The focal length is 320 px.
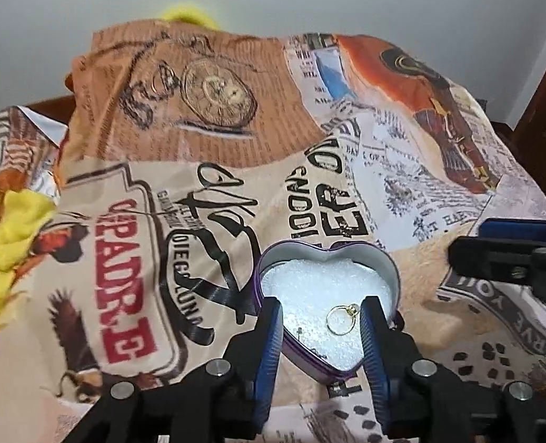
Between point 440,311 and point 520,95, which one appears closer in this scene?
point 440,311

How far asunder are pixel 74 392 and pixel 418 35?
1.68 m

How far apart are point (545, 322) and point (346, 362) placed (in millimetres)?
176

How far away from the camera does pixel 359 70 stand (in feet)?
1.95

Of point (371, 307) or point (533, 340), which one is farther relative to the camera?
point (533, 340)

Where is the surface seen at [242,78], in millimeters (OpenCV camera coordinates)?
(-59, -244, 515)

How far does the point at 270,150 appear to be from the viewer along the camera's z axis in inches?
17.75

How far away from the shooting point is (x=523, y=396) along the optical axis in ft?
0.17

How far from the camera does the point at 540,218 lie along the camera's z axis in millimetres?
296

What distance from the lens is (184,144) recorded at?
399 mm

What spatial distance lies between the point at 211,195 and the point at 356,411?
245 millimetres

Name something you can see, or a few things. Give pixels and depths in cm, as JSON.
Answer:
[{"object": "heart-shaped tin", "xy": [387, 266], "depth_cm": 22.2}]

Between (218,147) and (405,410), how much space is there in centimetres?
40.0

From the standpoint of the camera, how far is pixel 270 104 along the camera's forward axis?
0.51 m

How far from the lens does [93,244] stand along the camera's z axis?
22.8 cm

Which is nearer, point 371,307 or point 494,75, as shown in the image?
point 371,307

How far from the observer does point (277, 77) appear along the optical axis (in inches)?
21.87

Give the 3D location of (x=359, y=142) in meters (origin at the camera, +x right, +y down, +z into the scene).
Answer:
(0.102, -0.096, 0.369)
